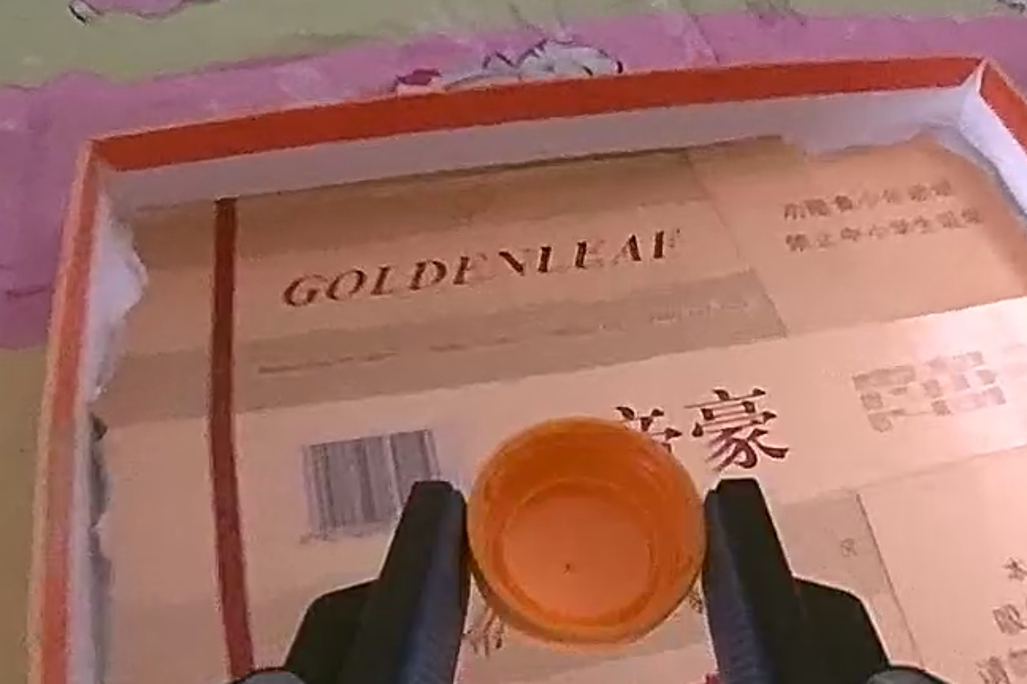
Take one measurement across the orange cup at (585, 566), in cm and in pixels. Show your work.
Real size ≈ 3.0 cm
Endpoints: (585, 417), (585, 649)
Size in the image = 649 - 417 = 232 px
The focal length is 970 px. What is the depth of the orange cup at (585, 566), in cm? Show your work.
Depth = focal length × real size / size in the image = 970 × 3.0 / 232 = 12.5 cm
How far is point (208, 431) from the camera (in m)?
0.225
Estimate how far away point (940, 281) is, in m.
0.284
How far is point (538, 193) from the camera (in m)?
0.297
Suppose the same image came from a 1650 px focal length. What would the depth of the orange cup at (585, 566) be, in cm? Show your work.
Depth = focal length × real size / size in the image = 1650 × 3.0 / 232 = 21.3 cm
